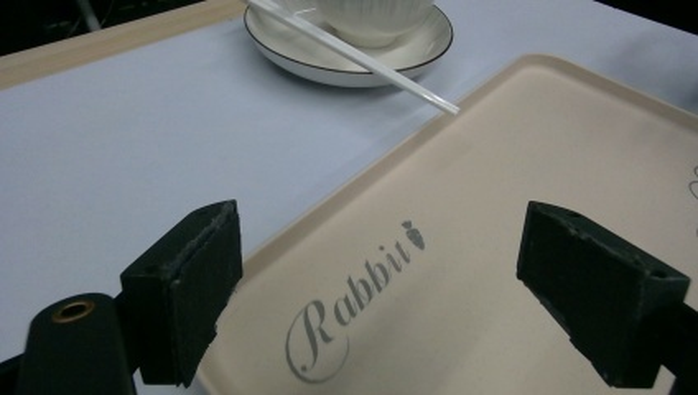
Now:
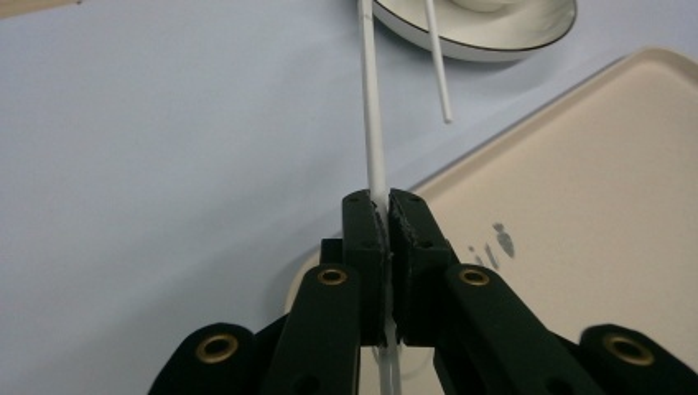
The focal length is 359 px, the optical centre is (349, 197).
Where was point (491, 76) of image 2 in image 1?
[392, 97]
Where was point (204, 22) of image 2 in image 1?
[123, 91]
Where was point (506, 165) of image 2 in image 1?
[410, 169]
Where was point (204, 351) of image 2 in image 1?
on the gripper
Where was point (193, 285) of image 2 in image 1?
hidden
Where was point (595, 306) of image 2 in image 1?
[506, 280]
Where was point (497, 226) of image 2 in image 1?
[406, 223]
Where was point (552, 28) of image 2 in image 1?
[437, 49]
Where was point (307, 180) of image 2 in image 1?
hidden
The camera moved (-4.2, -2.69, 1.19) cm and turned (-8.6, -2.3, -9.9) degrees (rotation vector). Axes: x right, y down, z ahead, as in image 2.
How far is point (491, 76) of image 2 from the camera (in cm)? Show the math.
Same point in image 1: (392, 97)
Lens distortion: small
Without the rotation = (392, 97) rotated by (8.6, 2.3, 9.9) degrees = (432, 46)
Disparity in x = 432 − 491 = -59 px
Pixels from centre = 432 − 349 = 83 px
Depth = (focal length × move right − pixels from centre × move ahead) ÷ disparity = (359 × (-4.2) − 83 × 1.19) ÷ (-59) = (-1507.8 − 98.77) ÷ (-59) = -1606.57 ÷ (-59) = 27.2 cm
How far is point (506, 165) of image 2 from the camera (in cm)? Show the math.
Same point in image 1: (410, 169)
Lens distortion: small
Without the rotation = (410, 169) rotated by (8.6, 2.3, 9.9) degrees = (435, 126)
Disparity in x = 435 − 506 = -71 px
Pixels from centre = 435 − 349 = 86 px
Depth = (focal length × move right − pixels from centre × move ahead) ÷ disparity = (359 × (-4.2) − 86 × 1.19) ÷ (-71) = (-1507.8 − 102.34) ÷ (-71) = -1610.14 ÷ (-71) = 22.7 cm
